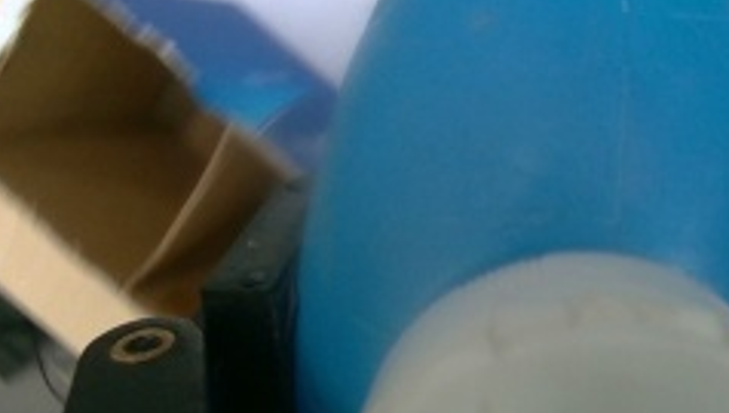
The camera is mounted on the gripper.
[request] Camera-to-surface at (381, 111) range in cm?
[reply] 8 centimetres
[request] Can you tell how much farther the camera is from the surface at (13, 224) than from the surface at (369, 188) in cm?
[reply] 47 centimetres
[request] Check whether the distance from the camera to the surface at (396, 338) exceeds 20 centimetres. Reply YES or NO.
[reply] NO
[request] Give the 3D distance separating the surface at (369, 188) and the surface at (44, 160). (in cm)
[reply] 32 centimetres
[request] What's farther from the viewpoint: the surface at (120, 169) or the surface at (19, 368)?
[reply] the surface at (19, 368)
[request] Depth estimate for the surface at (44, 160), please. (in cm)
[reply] 36 centimetres
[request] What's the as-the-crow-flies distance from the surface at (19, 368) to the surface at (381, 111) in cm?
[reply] 154 centimetres
